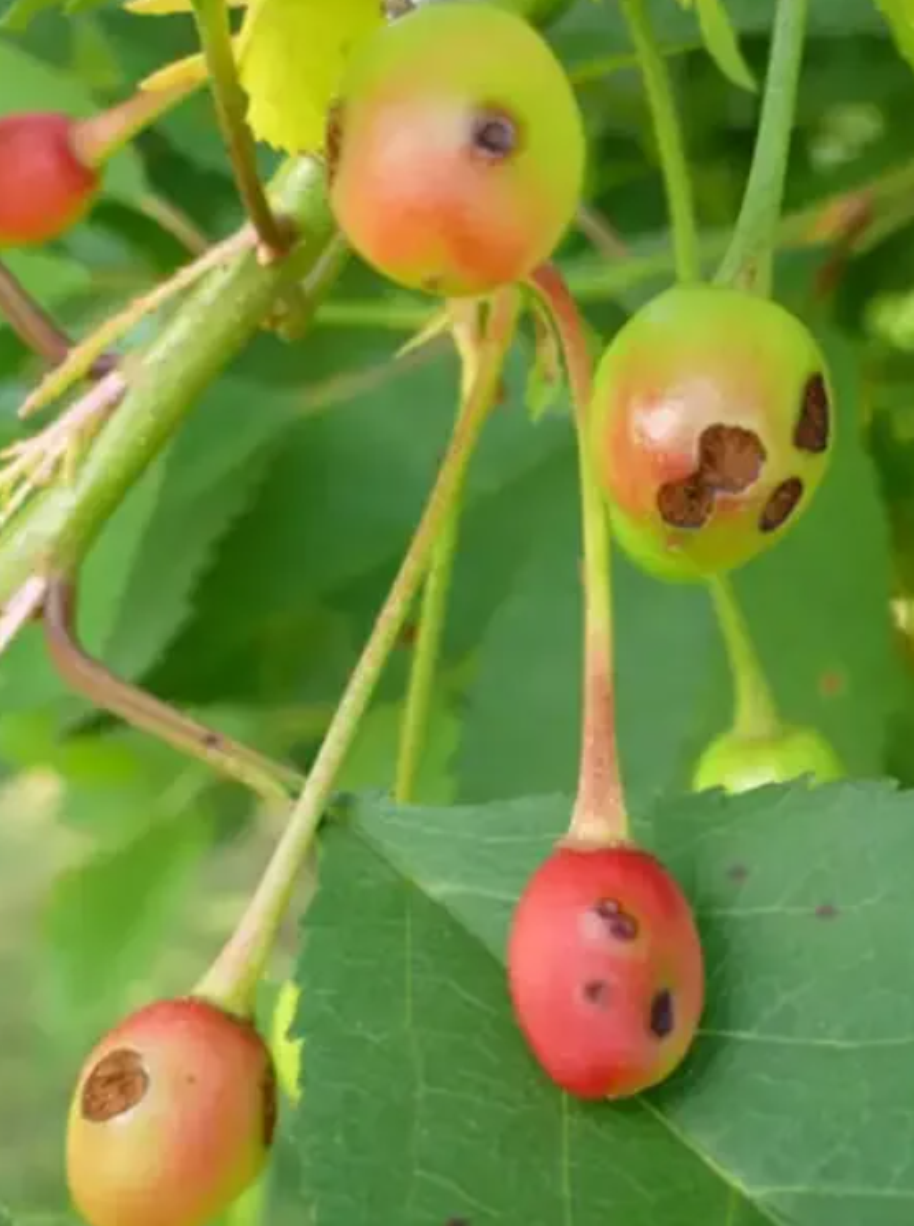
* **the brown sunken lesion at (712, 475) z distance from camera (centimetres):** 13.0
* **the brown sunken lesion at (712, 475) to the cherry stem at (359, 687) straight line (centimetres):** 2.5
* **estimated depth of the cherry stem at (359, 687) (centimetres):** 14.8
